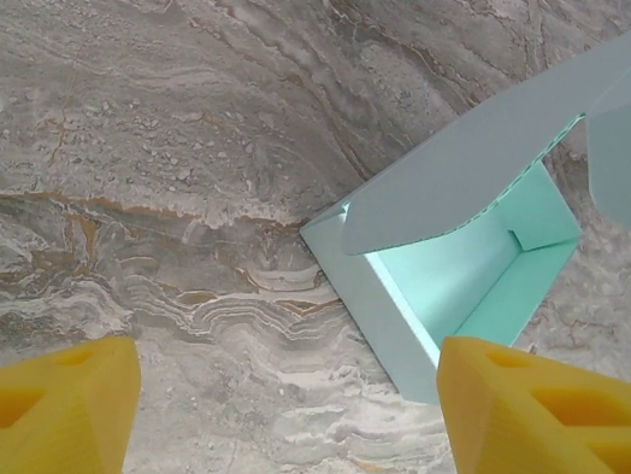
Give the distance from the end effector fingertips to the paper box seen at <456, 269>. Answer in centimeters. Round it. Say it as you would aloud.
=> Twenty-two centimetres
